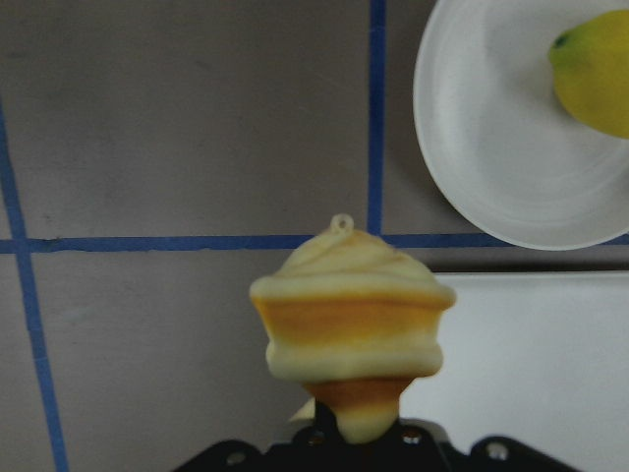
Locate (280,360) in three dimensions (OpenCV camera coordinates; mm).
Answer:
(-10, 32, 115)

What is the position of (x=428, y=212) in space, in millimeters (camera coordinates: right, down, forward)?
(74, -14, 315)

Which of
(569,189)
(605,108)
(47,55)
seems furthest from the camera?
(569,189)

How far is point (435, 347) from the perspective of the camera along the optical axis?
12.1 centimetres

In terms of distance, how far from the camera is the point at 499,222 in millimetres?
302

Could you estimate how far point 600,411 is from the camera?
0.363 m

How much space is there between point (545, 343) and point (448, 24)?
0.790 feet

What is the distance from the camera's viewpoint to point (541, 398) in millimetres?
357

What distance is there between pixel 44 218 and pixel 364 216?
0.700ft

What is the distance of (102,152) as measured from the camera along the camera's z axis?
11.48 inches

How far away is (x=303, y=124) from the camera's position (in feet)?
0.965

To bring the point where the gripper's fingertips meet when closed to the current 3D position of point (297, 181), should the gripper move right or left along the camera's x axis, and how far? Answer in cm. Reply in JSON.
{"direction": "left", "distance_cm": 2.6}

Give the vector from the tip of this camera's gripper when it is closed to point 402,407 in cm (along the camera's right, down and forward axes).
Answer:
(5.3, 7.5, 19.2)

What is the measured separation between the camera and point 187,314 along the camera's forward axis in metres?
0.324

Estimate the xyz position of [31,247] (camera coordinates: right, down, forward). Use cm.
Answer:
(-19.4, 1.0, 30.5)

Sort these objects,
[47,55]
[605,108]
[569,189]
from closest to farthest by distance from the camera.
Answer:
[605,108] < [47,55] < [569,189]

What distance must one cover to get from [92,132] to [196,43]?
0.283ft

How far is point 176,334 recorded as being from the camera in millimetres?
328

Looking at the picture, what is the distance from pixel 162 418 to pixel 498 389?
26.0cm

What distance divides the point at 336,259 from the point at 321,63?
0.200m

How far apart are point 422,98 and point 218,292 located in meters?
0.187

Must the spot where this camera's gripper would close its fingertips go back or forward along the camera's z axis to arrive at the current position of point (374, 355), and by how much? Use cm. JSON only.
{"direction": "back", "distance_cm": 4.7}

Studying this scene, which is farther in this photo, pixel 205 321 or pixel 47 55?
pixel 205 321

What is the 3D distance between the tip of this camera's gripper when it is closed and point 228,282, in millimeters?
179

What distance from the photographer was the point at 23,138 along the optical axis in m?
0.286

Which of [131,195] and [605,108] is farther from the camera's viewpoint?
[131,195]

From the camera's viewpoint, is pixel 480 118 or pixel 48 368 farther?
pixel 48 368
